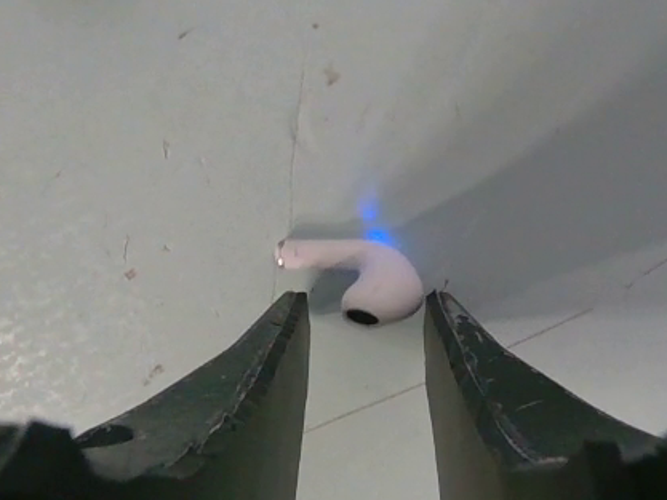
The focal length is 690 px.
**Question:** What is the Euclidean distance between the spot at (x=517, y=50) and the spot at (x=463, y=187)? (in cm) No need to be exact. Leave out the unit.
**Answer:** 3

**Question:** What is the Euclidean distance between the spot at (x=323, y=424) and the spot at (x=411, y=499)? (in cm) No need to be exact. Leave out the unit.
**Answer:** 3

**Question:** What is the Euclidean distance between the spot at (x=391, y=438) and the spot at (x=631, y=341)? (in cm) No need to be exact. Leave out the unit.
**Answer:** 6

**Question:** Give the depth of the spot at (x=463, y=187) relative to the camera. (in cm) No need to be exact. Leave out the unit.
**Answer:** 14

**Question:** In this picture, how far from the camera is the spot at (x=517, y=50)? (in cm) No need to be exact. Leave out the unit.
**Answer:** 13

**Question:** Give me the depth of the spot at (x=616, y=192). (in cm) No need to be exact. Leave out the unit.
**Answer:** 14

**Question:** Check which of the spot at (x=631, y=341) and the spot at (x=411, y=499) is farther from the camera.
**Answer:** spot at (x=411, y=499)

**Question:** Quick one: depth of the spot at (x=323, y=424)? (in cm) No need to be exact. Leave out the unit.
**Answer:** 17

